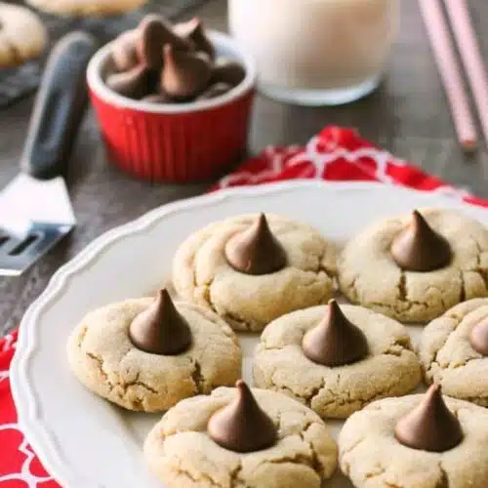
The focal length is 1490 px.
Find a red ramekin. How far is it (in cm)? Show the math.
Position in the image: (175, 125)
Opposite edges: (101, 129), (249, 119)
Size in the image = √((249 − 101)² + (129 − 119)²) = 148 px
Real size ≈ 6.6 cm
Depth = focal length × real size / size in the image = 1490 × 6.6 / 148 = 66.4 cm
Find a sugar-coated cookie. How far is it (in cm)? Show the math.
Position in the image: (153, 352)
Opposite edges: (67, 352), (239, 352)
Size in the image = 239 − 67 = 172 px
Real size ≈ 6.0 cm
Depth = focal length × real size / size in the image = 1490 × 6.0 / 172 = 52.0 cm
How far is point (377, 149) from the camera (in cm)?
68.6
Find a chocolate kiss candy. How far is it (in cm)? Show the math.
Position in the image: (242, 424)
Opposite edges: (223, 407), (270, 446)
Size in the image = √((270 − 223)² + (446 − 407)²) = 61 px
Real size ≈ 2.0 cm
Depth = focal length × real size / size in the image = 1490 × 2.0 / 61 = 48.9 cm
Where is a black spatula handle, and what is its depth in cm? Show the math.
Position in the image: (58, 106)
Opposite edges: (40, 179), (79, 32)
Size in the image = √((79 − 40)² + (179 − 32)²) = 152 px
Real size ≈ 6.8 cm
Depth = focal length × real size / size in the image = 1490 × 6.8 / 152 = 66.7 cm
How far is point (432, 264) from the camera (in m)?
0.56
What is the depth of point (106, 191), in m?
0.67
